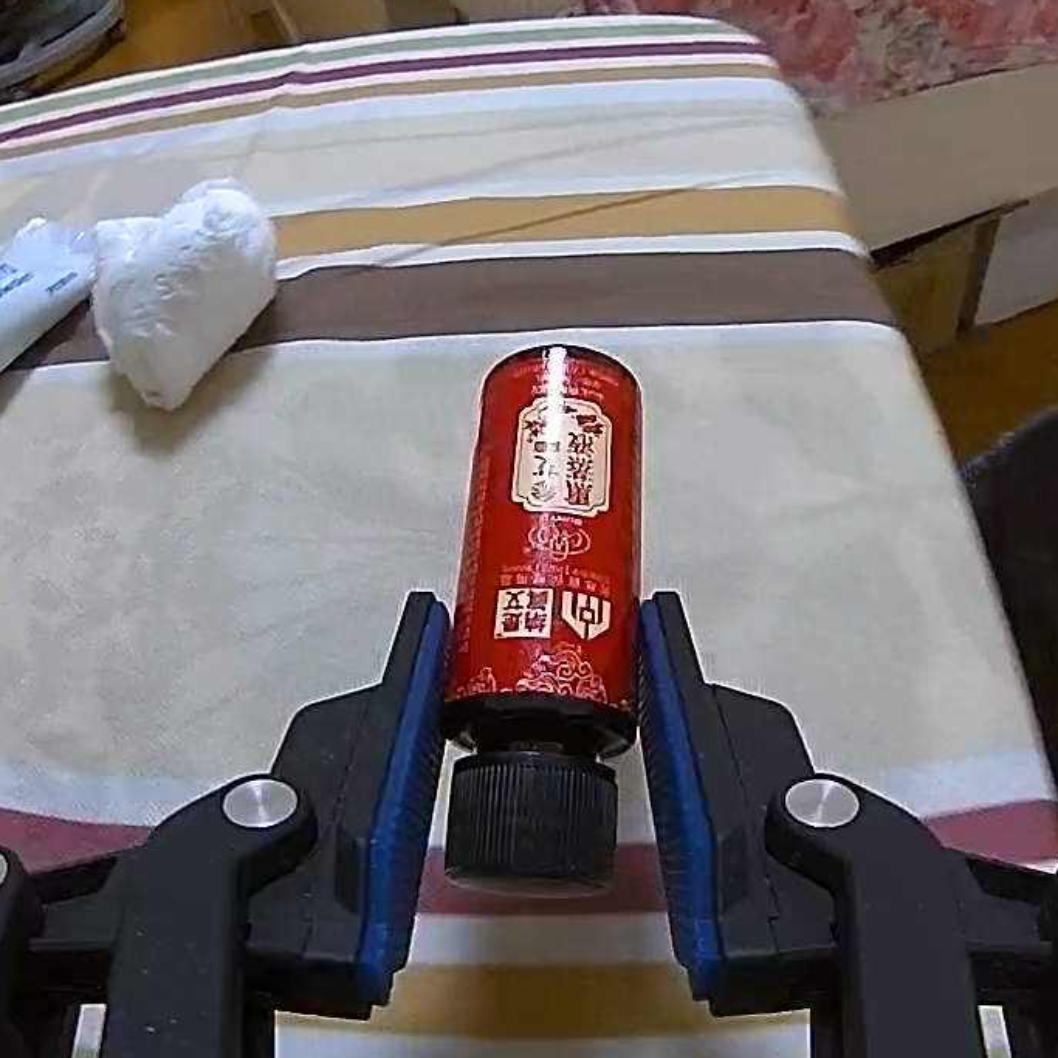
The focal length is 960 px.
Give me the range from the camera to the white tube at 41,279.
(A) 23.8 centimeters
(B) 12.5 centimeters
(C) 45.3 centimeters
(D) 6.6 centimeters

A

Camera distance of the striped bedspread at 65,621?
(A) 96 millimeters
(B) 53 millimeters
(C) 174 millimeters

C

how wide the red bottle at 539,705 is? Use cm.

2.2 centimeters

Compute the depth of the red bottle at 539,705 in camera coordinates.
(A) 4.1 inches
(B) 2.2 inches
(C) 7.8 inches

A

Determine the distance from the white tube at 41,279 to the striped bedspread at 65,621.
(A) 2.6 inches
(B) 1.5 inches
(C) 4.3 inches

C

